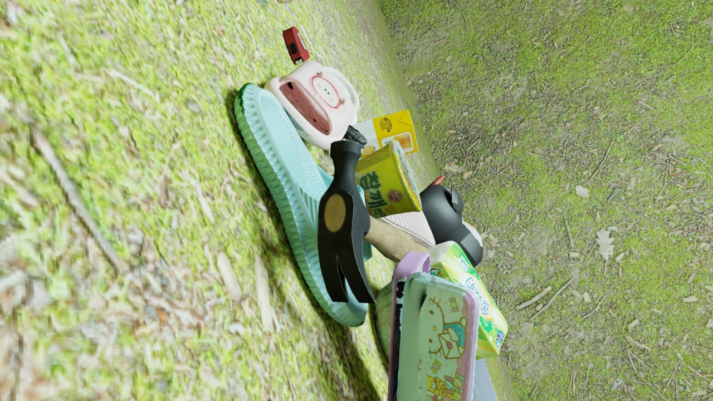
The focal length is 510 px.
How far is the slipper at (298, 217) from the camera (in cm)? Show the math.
Edges: (255, 85), (360, 325)
Actual size across the view: about 26.4 cm
Size in the image = sqrt((360 - 255)^2 + (325 - 85)^2) = 262 px
Depth = focal length * actual size / size in the image = 510 * 26.4 / 262 = 51.4 cm
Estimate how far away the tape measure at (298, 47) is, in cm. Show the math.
Edges: (288, 28), (303, 62)
Actual size across the view: about 5.4 cm
Size in the image = sqrt((303 - 288)^2 + (62 - 28)^2) = 37 px
Depth = focal length * actual size / size in the image = 510 * 5.4 / 37 = 74.4 cm
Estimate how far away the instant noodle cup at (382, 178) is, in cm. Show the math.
Edges: (333, 143), (421, 211)
Actual size across the view: about 14.5 cm
Size in the image = sqrt((421 - 333)^2 + (211 - 143)^2) = 111 px
Depth = focal length * actual size / size in the image = 510 * 14.5 / 111 = 66.6 cm
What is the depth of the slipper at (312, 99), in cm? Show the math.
Edges: (274, 77), (329, 150)
Actual size across the view: about 11.4 cm
Size in the image = sqrt((329 - 274)^2 + (150 - 77)^2) = 91 px
Depth = focal length * actual size / size in the image = 510 * 11.4 / 91 = 63.9 cm
